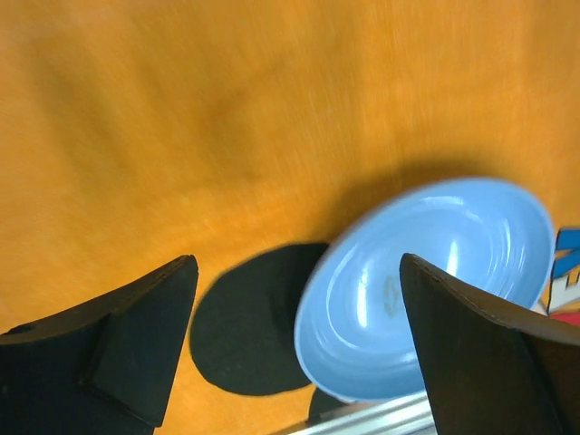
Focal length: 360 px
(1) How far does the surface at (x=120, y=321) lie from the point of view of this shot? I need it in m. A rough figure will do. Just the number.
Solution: 0.09
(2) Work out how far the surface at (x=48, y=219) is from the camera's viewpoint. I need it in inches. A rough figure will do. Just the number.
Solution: 7
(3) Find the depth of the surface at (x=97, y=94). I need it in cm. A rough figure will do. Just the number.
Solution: 16
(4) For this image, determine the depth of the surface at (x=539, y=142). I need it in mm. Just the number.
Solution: 233
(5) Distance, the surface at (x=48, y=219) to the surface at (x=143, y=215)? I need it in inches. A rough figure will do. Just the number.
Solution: 2
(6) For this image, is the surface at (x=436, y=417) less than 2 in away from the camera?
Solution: no
